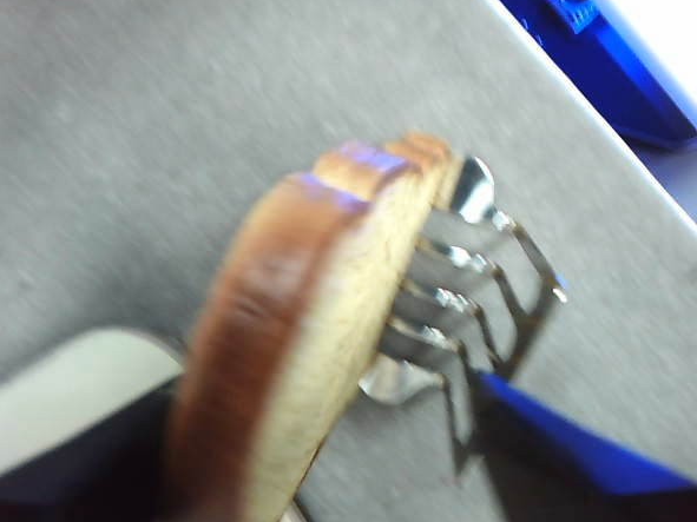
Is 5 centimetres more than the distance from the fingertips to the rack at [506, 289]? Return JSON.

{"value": false}

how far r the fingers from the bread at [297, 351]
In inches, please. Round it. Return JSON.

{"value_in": 2}

